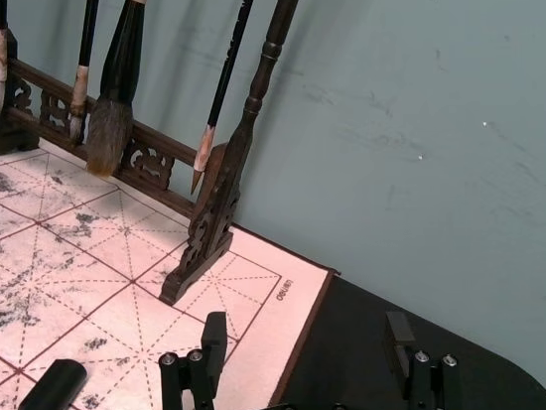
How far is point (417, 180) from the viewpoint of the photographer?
38.1cm

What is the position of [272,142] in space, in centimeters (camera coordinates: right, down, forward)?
(0.0, -6.6, 41.4)

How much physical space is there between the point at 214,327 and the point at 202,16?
339mm

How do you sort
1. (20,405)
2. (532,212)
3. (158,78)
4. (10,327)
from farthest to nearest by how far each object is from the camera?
(158,78) → (532,212) → (10,327) → (20,405)

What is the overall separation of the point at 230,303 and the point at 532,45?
1.095 feet

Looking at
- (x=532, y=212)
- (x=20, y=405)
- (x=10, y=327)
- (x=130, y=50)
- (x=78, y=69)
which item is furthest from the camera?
(x=532, y=212)

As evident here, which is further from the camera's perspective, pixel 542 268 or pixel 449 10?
pixel 542 268

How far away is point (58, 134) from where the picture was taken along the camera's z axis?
362mm

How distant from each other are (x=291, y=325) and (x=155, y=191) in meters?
0.165

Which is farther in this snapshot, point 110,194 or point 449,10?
point 110,194

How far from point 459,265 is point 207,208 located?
0.869 feet

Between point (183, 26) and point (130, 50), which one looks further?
point (183, 26)

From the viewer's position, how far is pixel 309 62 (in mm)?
375

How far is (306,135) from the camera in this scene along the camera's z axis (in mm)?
400

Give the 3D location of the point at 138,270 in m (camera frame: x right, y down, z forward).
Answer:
(-0.114, 0.056, 0.336)

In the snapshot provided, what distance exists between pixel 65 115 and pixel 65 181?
0.081 m

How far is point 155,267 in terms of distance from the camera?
0.346 meters

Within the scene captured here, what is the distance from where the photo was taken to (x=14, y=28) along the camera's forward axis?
46.9 cm

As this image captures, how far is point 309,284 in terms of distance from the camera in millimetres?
394

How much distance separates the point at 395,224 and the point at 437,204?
0.047 metres

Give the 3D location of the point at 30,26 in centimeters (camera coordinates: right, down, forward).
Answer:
(-28.3, -20.9, 46.0)

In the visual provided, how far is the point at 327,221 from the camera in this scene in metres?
0.424

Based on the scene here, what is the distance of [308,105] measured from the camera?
0.390 meters
